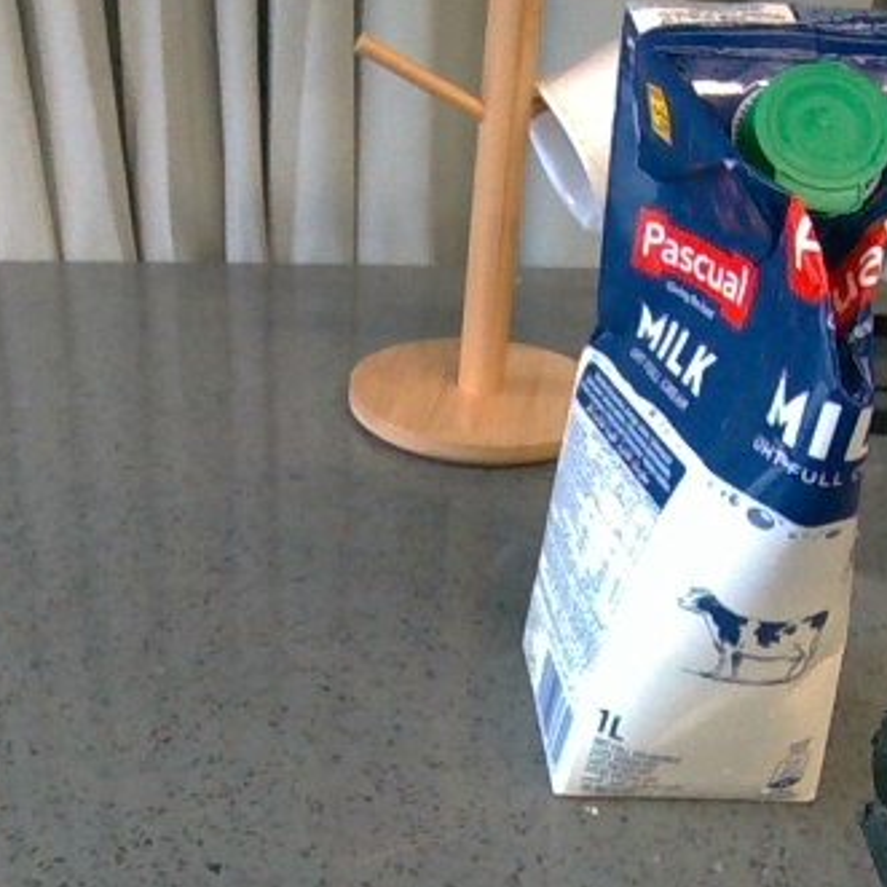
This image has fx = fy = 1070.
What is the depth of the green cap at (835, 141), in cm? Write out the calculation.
Real size ≈ 3.0 cm
Edge pixels: (766, 85), (877, 174)
Size in the image = √((877 - 766)² + (174 - 85)²) = 142 px
Distance = focal length · real size / size in the image = 1070 · 3.0 / 142 = 22.6 cm
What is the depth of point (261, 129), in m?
0.69
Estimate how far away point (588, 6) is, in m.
0.64
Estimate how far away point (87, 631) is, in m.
0.37
